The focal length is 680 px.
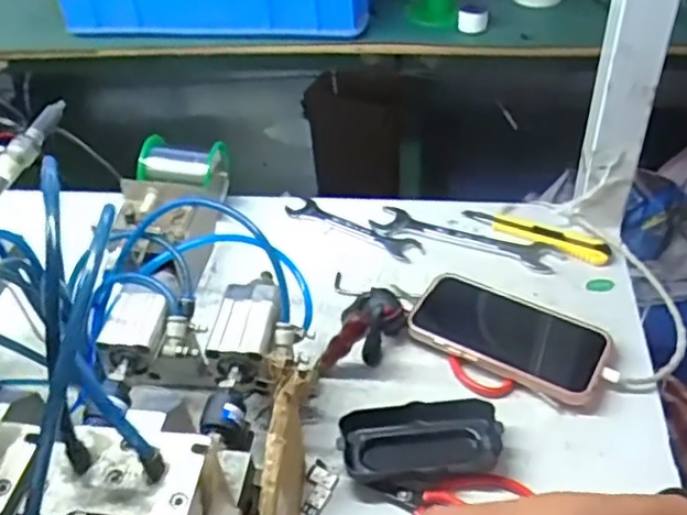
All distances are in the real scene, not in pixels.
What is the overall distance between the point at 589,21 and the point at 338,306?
0.368m

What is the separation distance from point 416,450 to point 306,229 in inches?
10.53

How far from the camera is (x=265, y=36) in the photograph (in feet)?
2.191

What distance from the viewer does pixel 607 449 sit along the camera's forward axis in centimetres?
47.6

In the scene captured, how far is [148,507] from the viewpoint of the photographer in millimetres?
268

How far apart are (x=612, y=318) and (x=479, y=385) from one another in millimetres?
134

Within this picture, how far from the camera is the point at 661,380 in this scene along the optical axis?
1.640 feet

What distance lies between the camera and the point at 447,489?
1.496ft

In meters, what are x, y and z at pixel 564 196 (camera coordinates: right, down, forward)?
(0.326, -0.090, 0.999)

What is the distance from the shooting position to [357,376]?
21.31 inches

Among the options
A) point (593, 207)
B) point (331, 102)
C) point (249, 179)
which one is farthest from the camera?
point (249, 179)

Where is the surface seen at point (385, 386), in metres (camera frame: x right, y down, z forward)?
(0.033, 0.102, 0.530)

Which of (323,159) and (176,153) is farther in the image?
(323,159)

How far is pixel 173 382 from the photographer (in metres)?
0.541

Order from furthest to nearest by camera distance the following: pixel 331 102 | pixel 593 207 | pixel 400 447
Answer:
1. pixel 331 102
2. pixel 593 207
3. pixel 400 447

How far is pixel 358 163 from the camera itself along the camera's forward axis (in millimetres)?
1751

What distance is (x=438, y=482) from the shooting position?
0.458 m

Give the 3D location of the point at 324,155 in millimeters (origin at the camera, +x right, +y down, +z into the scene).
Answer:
(-50, -265, 1756)

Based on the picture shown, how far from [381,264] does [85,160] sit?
0.827 m

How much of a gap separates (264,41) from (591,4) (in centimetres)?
33.5

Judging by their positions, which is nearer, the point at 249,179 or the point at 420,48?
the point at 420,48

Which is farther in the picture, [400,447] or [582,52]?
[582,52]

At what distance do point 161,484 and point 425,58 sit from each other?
1.681 feet
